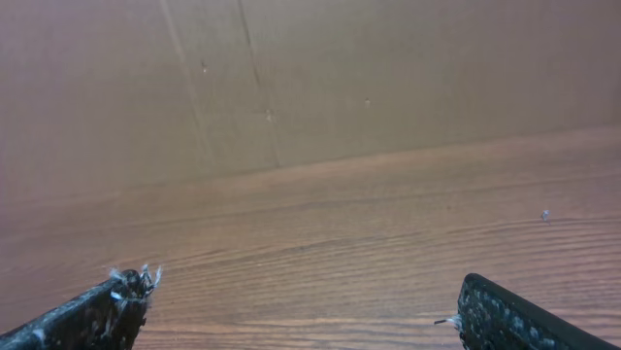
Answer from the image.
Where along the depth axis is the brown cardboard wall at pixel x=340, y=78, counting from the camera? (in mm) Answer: The camera is 572 mm from the brown cardboard wall at pixel x=340, y=78.
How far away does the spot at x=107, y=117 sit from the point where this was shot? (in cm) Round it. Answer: 66 cm or so.
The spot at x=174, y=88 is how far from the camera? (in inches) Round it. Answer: Around 24 in.
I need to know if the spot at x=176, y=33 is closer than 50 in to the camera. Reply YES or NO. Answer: YES
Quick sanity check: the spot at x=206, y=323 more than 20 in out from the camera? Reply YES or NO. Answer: NO
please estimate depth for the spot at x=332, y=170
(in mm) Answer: Its depth is about 597 mm.
